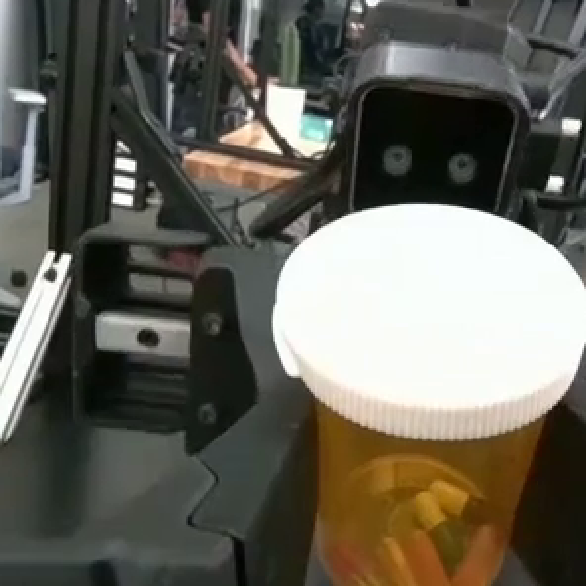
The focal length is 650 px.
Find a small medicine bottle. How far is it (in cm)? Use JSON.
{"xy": [434, 307], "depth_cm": 8.8}
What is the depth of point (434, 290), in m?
0.090
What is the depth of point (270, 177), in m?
1.513
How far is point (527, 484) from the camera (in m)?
0.105
